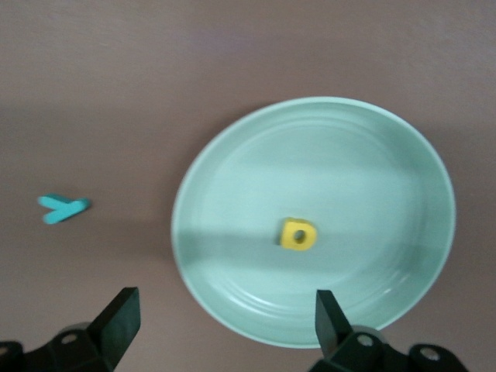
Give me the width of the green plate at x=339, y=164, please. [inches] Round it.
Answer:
8
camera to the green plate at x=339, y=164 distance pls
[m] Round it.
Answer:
0.22
